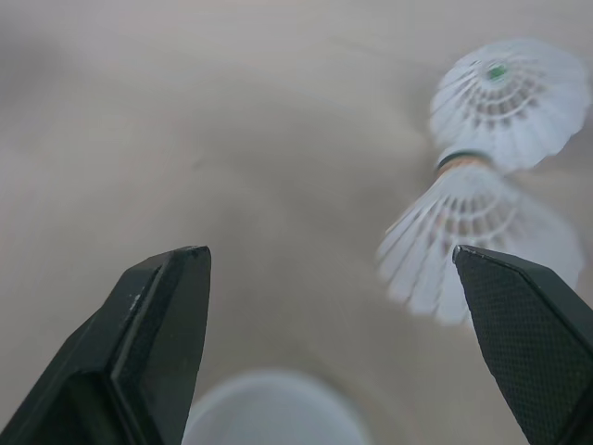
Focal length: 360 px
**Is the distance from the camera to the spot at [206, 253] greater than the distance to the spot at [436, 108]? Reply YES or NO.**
NO

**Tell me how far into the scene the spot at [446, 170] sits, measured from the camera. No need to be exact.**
18 centimetres

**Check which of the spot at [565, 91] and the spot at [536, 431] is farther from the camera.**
the spot at [565, 91]

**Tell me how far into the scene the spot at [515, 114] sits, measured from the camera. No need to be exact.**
18 centimetres

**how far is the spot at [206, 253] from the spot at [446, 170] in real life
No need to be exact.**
13 centimetres

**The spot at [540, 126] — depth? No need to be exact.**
18 centimetres

